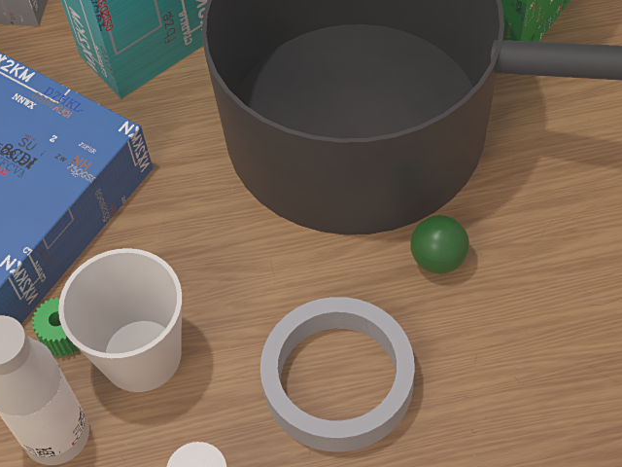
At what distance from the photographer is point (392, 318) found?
2.494ft

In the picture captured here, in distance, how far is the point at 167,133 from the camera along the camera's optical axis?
0.88m

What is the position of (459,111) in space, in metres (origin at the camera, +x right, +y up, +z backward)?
(0.093, 0.077, -0.738)

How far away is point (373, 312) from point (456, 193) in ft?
0.41

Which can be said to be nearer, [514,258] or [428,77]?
[514,258]

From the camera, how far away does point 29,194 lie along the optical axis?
790 mm

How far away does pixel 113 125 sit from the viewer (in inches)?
32.14

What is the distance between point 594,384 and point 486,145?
199 millimetres

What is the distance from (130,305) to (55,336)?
5.2 centimetres

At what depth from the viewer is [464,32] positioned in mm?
858

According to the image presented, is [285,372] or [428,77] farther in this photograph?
[428,77]

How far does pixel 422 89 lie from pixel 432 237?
15.4 centimetres

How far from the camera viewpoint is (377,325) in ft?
2.49

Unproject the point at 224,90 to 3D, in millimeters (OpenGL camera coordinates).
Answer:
(-55, 91, -749)

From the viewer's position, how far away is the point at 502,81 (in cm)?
88.7

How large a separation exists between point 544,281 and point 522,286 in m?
0.02

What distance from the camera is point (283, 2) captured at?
87.7 cm

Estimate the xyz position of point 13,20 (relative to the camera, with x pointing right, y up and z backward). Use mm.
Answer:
(-239, 170, -937)

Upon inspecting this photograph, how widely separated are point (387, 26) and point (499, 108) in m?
0.11

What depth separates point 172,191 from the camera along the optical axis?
0.85 meters
